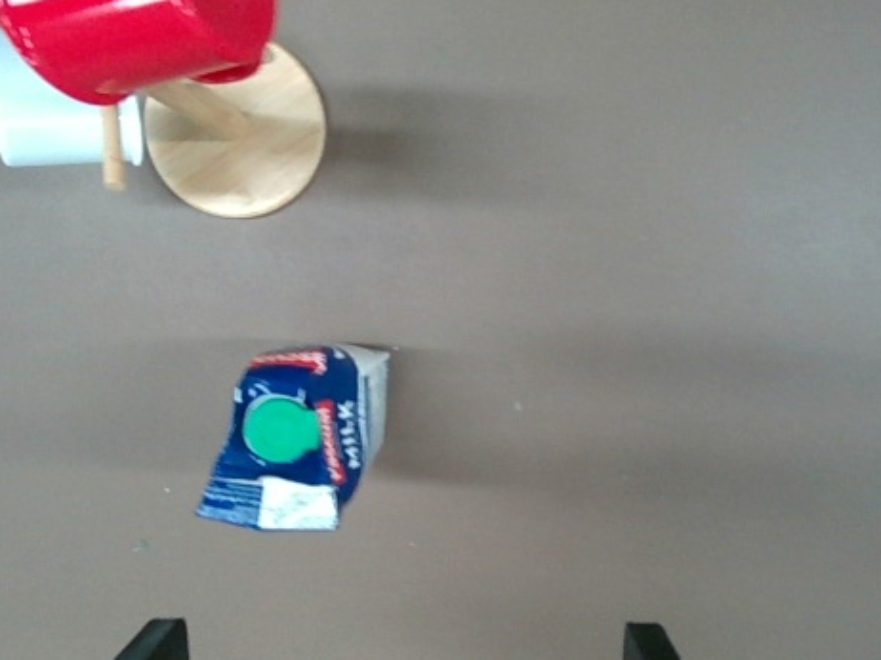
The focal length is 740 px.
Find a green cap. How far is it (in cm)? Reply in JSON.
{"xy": [279, 426], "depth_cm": 35.8}
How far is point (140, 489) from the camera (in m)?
0.566
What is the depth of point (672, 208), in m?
0.532
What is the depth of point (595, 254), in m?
0.537
